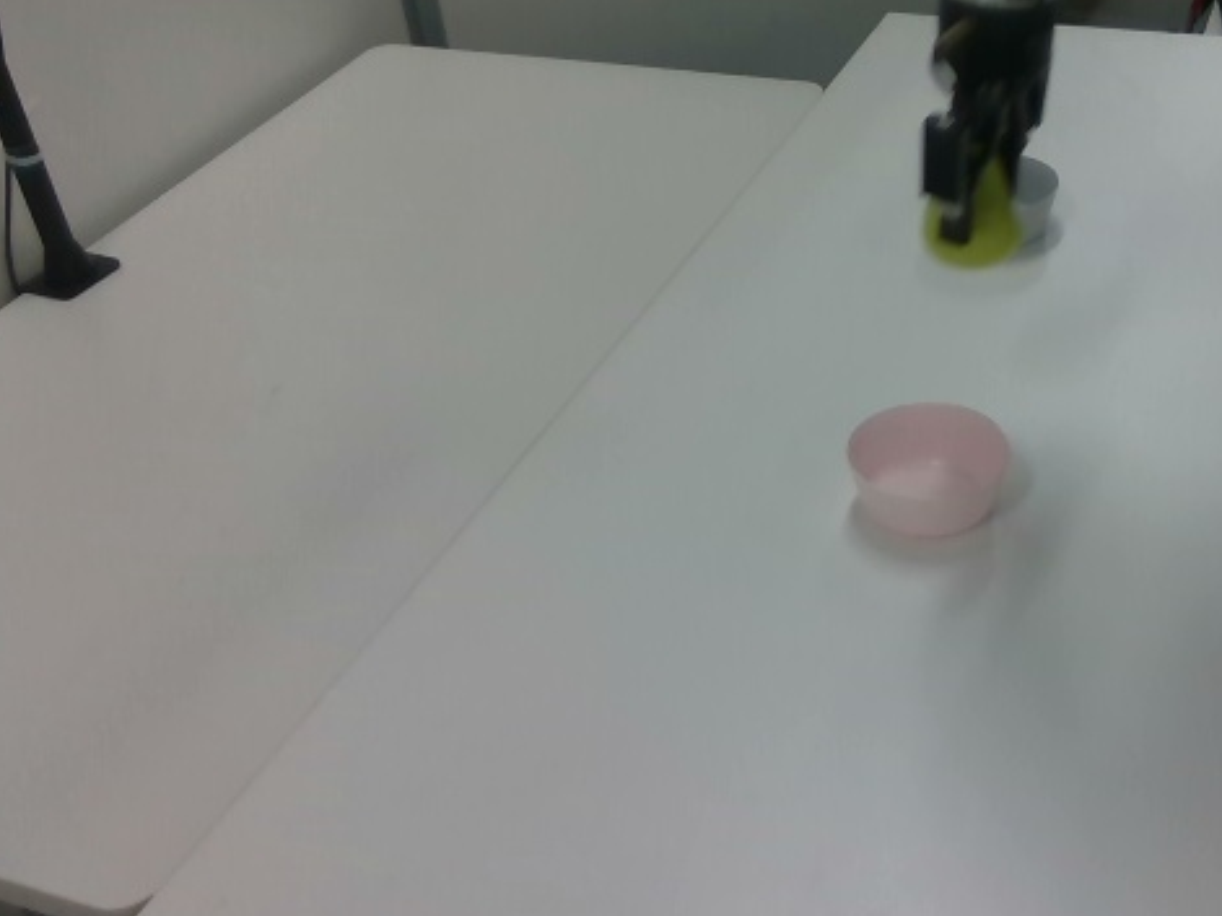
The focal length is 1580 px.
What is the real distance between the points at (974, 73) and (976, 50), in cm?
1.6
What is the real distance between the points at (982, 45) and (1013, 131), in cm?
11.0
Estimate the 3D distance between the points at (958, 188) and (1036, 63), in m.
0.091
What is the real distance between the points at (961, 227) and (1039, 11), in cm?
15.5
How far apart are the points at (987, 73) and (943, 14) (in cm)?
4.7
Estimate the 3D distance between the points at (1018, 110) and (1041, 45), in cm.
7.0
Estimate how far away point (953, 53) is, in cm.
99.8
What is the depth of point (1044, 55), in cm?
99.9
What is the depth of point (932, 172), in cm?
102.6
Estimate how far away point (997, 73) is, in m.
0.992
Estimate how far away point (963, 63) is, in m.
0.996
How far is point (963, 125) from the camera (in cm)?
99.0
